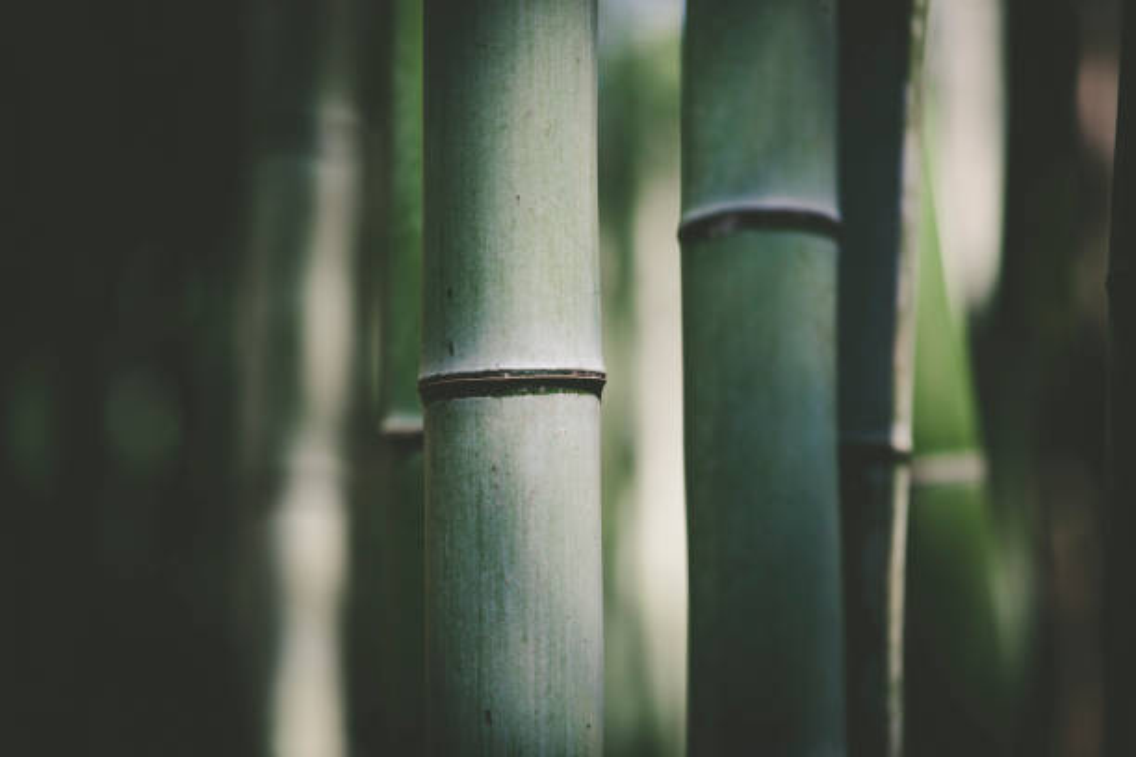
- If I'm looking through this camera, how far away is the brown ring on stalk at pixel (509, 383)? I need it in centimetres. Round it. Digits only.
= 86
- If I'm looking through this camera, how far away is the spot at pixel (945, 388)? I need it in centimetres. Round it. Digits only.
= 113
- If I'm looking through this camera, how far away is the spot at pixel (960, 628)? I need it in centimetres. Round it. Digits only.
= 114
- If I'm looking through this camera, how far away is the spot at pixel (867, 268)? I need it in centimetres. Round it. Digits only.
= 108
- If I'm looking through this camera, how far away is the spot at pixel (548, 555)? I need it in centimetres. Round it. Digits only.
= 86
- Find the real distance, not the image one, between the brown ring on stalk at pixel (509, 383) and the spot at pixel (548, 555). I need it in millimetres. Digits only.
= 95
